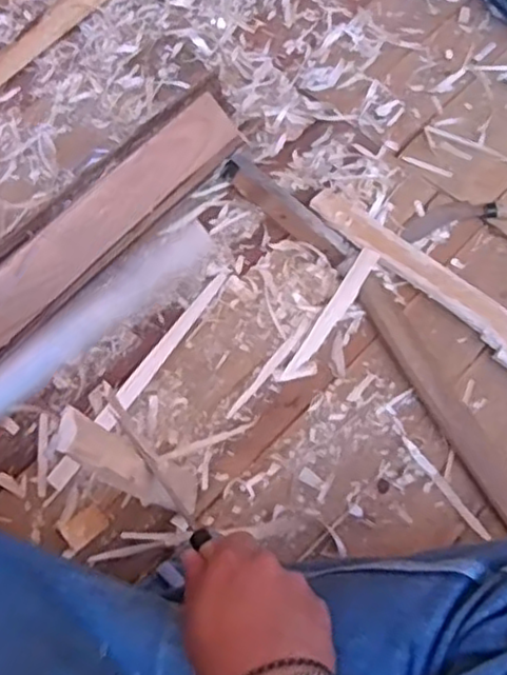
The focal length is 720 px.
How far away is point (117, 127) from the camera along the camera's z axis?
32.96 inches

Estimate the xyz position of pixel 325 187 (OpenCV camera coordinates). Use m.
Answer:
(0.080, -0.169, 0.790)

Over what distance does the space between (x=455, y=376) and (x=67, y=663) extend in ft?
1.363

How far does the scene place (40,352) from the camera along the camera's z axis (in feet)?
1.550

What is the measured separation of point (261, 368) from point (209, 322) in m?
0.072

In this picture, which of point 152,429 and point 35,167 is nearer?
point 152,429

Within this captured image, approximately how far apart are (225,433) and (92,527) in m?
0.141

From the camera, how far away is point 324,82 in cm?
85.3

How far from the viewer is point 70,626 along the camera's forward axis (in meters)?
0.528

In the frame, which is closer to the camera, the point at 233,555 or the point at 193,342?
the point at 233,555

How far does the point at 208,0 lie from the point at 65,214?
1.309 feet

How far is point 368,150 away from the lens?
31.93 inches

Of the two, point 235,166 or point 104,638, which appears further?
point 235,166

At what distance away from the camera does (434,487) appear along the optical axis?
2.225 feet

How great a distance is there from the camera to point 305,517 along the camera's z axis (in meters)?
0.675

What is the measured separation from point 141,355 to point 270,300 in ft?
0.460

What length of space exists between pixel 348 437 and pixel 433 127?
377mm

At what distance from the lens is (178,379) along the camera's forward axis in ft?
2.370

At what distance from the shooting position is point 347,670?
1.518ft

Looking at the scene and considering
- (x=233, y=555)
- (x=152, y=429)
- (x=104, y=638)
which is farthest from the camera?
(x=152, y=429)

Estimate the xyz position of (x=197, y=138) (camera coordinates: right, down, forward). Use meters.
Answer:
(-0.061, -0.219, 0.763)

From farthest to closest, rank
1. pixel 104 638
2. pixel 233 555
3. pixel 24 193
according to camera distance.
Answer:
1. pixel 24 193
2. pixel 104 638
3. pixel 233 555

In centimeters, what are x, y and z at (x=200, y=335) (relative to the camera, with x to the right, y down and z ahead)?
(-5.3, -0.6, 73.7)
